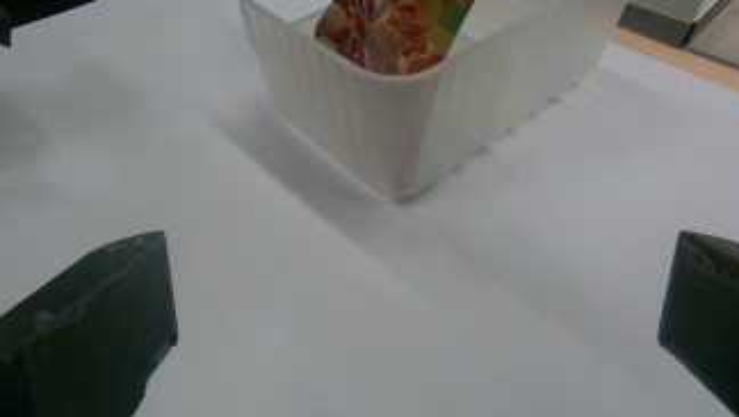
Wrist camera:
Could you estimate how far the surface at column 311, row 377 is from the camera?
223 mm
Guess how far the bin at column 404, row 105 is from the lens.
222 mm
At which pixel can you see a packet, and how far away, in mm?
column 393, row 3, 257 mm
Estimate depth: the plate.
not in frame
